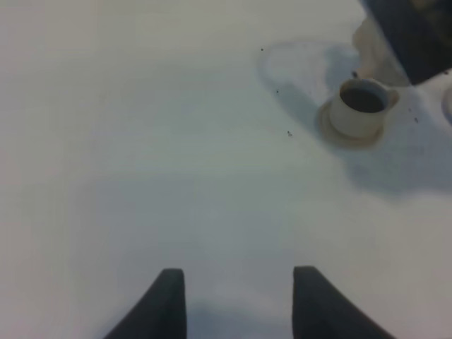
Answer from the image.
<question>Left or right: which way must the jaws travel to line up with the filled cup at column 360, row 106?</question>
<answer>right</answer>
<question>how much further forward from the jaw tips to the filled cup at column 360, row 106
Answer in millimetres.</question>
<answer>301</answer>
